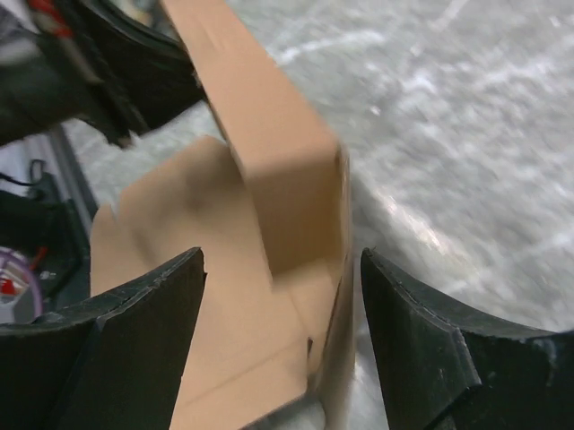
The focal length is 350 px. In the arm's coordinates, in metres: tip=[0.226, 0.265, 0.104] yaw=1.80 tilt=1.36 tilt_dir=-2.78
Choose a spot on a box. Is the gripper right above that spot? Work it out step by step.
Box: pixel (260, 201)
Going straight down, the gripper lands at: (356, 296)
Error right in the image ~ 0.022 m, after correcting for the viewing angle (in raw pixels, the point is left of the landing spot)
Error up in the image ~ 0.001 m
Image right, in the arm's axes = (cos(yaw), sin(yaw)) = (cos(1.80), sin(1.80)) = (-0.227, 0.974)
Image up, in the arm's axes = (-sin(yaw), cos(yaw)) = (-0.974, -0.227)
Move = error right * image right + error up * image up = 0.022 * (-0.227, 0.974) + 0.001 * (-0.974, -0.227) = (-0.006, 0.021) m
Goal = tip + move = (0.226, 0.265) + (-0.006, 0.021) = (0.220, 0.286) m
Length of the move = sqrt((-0.006)**2 + 0.021**2) = 0.022 m
Lined up (within 0.02 m)? 0.022 >= 0.02, so no
